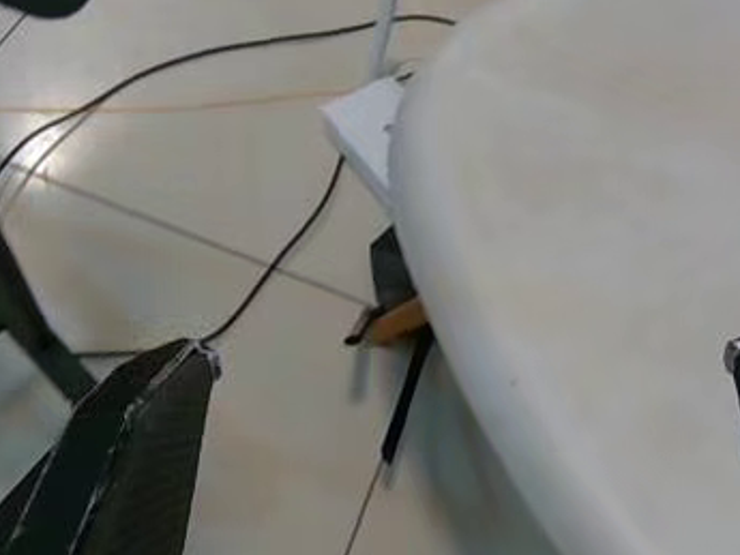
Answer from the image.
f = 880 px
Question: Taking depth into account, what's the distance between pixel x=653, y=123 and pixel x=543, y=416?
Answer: ~216mm

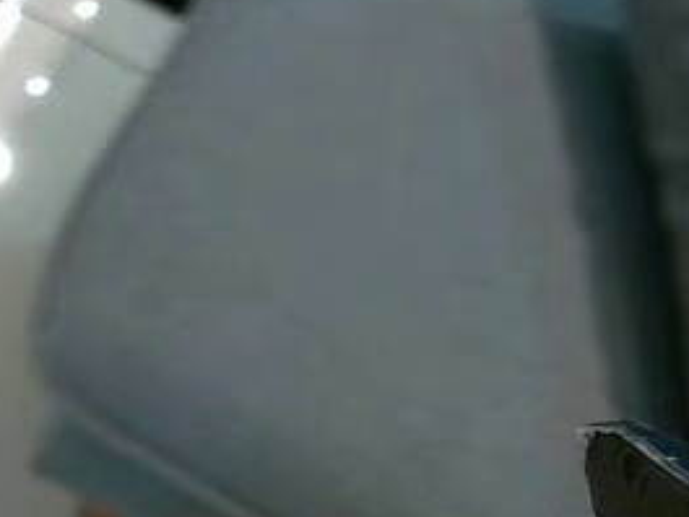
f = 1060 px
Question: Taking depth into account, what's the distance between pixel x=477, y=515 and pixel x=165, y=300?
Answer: ~156mm

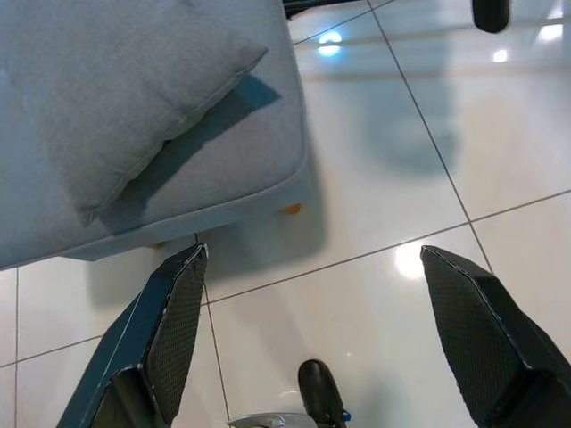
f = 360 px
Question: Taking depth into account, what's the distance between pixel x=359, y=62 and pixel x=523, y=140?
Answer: ~405mm

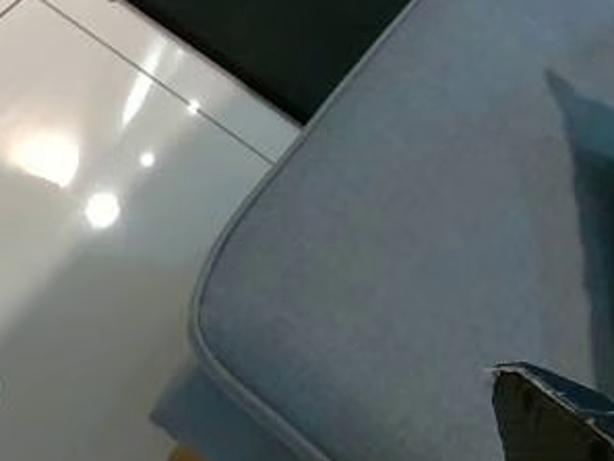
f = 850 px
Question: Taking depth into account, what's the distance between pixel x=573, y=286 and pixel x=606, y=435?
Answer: ~516mm

